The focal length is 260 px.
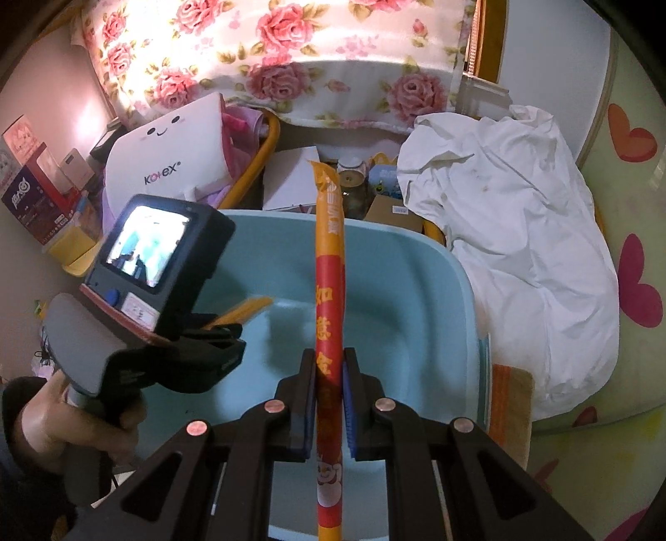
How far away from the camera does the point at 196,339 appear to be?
12.3 cm

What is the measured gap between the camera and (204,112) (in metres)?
0.457

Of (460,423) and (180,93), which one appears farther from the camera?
(180,93)

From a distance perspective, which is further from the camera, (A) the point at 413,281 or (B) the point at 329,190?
(A) the point at 413,281

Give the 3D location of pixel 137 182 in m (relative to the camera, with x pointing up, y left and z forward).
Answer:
(0.265, 0.477, 0.468)

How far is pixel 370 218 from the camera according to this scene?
2.006 feet

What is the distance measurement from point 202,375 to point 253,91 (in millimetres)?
833

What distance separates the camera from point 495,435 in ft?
0.791

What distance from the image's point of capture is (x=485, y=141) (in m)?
0.416

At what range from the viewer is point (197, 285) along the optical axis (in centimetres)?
11.8

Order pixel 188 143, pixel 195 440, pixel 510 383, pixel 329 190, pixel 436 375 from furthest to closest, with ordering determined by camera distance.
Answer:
pixel 188 143
pixel 510 383
pixel 436 375
pixel 329 190
pixel 195 440

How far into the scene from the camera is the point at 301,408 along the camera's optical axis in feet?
0.250

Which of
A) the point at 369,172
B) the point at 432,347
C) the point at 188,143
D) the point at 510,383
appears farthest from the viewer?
the point at 369,172

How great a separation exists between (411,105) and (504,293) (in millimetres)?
556

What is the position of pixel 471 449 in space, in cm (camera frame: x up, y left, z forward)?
(-4.4, -3.9, 5.2)

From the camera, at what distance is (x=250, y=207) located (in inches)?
23.70

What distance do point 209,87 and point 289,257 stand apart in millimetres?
783

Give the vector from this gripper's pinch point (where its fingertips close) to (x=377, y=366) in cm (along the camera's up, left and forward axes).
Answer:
(-6.0, -5.9, 17.5)

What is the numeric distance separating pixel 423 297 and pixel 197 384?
8.48 inches

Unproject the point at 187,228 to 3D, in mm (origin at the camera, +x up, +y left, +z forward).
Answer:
(31, 73, 116)

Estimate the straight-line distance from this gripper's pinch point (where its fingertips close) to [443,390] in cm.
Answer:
11.0

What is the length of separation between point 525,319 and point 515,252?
0.129 m

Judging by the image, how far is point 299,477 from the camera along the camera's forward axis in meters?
0.236

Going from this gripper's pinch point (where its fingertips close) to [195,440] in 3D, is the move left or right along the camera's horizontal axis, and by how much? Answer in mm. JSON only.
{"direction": "left", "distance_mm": 39}

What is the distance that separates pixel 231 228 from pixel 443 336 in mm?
185

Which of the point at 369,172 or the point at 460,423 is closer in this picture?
the point at 460,423

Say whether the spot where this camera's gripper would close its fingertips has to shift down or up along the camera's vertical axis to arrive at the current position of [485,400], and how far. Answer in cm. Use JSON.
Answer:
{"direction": "down", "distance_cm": 4.0}
